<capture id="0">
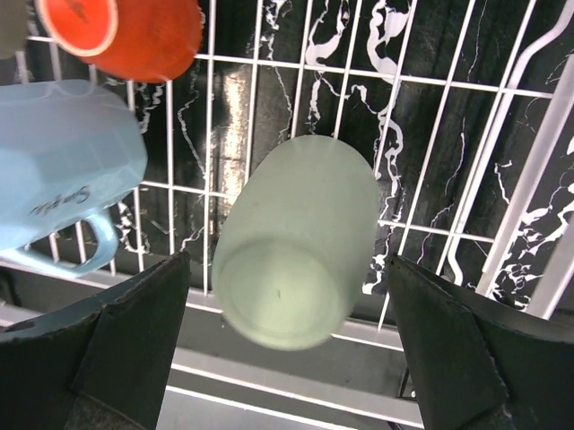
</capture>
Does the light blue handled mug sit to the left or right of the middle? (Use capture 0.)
left
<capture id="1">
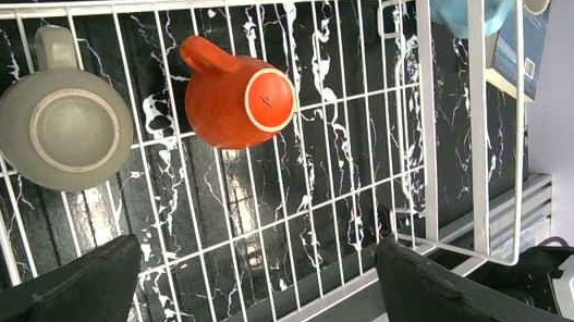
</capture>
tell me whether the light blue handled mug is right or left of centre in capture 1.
right
